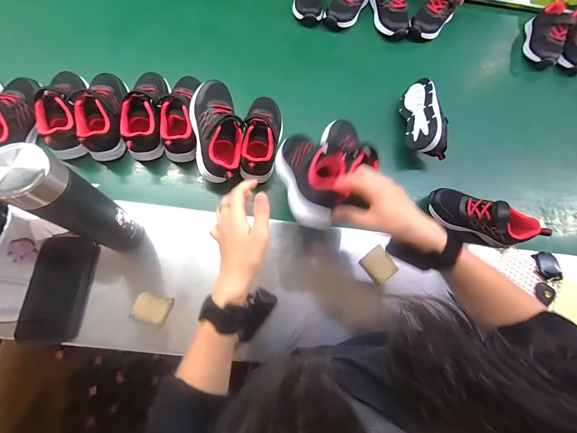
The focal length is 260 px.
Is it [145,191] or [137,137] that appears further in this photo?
[145,191]

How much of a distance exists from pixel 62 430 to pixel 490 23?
1568 mm

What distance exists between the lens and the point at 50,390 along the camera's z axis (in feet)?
2.15

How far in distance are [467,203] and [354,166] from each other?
0.28 m

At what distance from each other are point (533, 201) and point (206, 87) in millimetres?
736

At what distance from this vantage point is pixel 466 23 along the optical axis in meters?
0.76

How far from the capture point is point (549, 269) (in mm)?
491

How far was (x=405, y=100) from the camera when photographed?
0.61 meters

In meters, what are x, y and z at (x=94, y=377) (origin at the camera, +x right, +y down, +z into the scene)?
(-0.535, 0.444, 0.721)

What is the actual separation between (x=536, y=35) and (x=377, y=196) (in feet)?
2.66

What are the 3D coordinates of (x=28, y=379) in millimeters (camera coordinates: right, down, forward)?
(-620, 388, 623)

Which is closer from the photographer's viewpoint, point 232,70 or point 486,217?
point 486,217

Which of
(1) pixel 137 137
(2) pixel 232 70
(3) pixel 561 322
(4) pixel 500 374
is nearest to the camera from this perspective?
(4) pixel 500 374

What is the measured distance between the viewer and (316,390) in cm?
19.2

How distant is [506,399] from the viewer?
6.93 inches

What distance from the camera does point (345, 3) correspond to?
0.68m

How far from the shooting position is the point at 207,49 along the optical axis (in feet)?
2.25

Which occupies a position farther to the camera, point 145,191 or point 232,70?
point 232,70

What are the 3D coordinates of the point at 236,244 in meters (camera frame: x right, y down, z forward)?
(-0.064, 0.034, 0.321)

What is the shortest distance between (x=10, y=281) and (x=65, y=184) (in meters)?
0.23

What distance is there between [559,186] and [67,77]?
1.09 metres

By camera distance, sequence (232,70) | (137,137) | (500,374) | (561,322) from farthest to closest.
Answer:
(232,70) > (137,137) > (561,322) > (500,374)

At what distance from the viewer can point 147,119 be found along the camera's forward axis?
512mm
